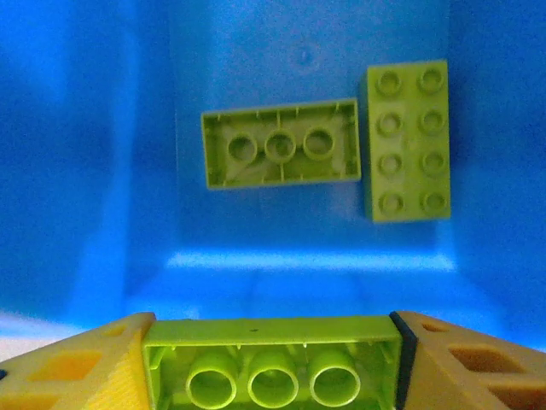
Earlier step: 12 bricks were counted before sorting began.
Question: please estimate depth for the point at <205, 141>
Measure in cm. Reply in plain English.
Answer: About 13.9 cm from the camera.

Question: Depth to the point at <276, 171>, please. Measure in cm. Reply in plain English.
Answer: It's about 14.3 cm away.

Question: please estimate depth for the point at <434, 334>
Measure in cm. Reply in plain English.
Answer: 7.6 cm, roughly.

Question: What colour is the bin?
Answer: The bin is blue.

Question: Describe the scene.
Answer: A camera looks down into a blue bin where two green toy bricks lie, one showing its hollow underside and the other its studs. In the foreground, yellow-orange gripper fingers hold another green brick with its hollow side showing.

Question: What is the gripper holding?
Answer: A green toy brick

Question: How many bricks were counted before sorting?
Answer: 12 bricks

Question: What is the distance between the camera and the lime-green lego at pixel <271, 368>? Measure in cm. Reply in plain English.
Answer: Estimated at 7.9 cm.

